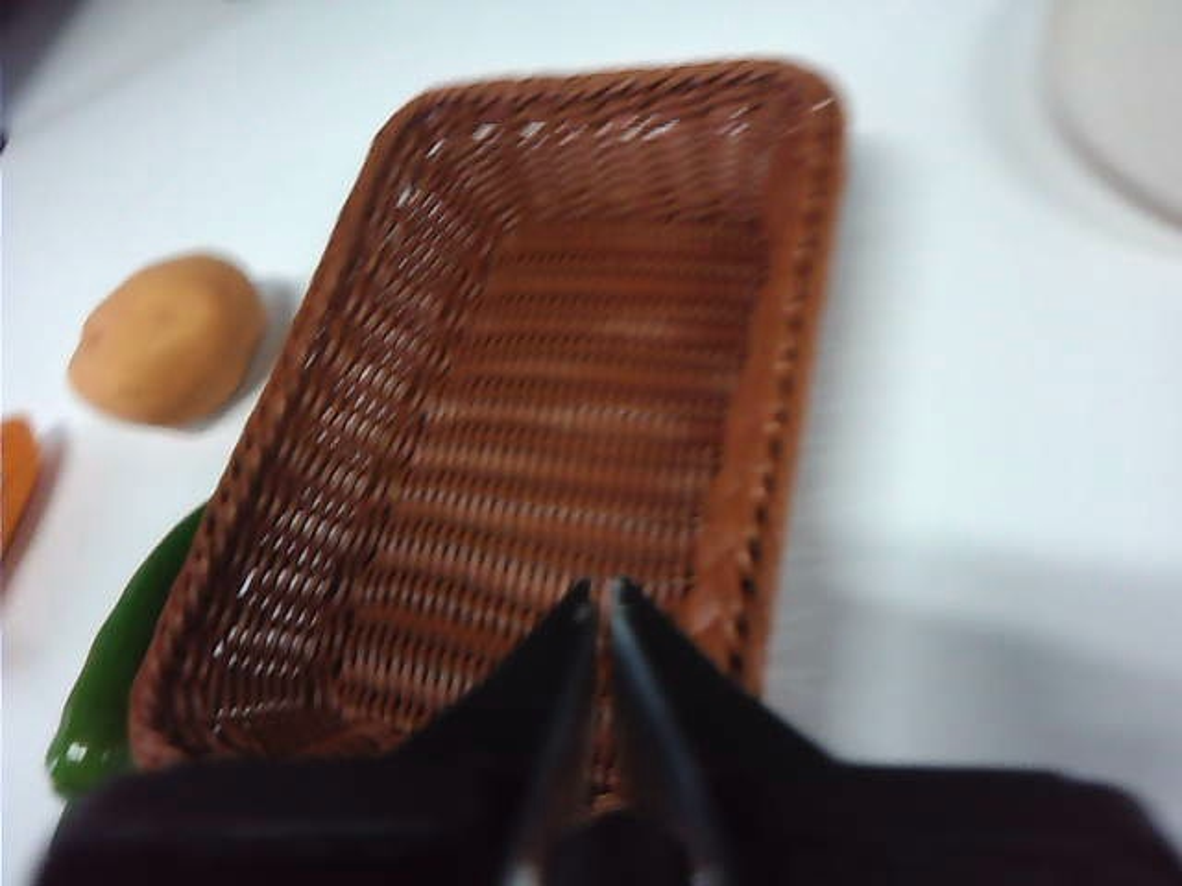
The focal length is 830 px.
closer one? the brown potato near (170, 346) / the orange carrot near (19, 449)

The brown potato

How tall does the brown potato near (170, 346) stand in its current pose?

6 centimetres

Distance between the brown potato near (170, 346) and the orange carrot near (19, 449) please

12 centimetres

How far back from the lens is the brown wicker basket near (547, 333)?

35 centimetres

